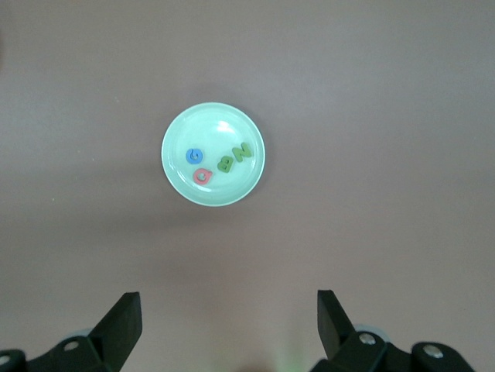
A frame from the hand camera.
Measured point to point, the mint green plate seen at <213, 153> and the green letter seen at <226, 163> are 3.2 centimetres apart.
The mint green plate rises 2.0 centimetres from the tabletop.
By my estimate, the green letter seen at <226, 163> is 59.7 centimetres from the camera.
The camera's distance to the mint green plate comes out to 59.6 centimetres.
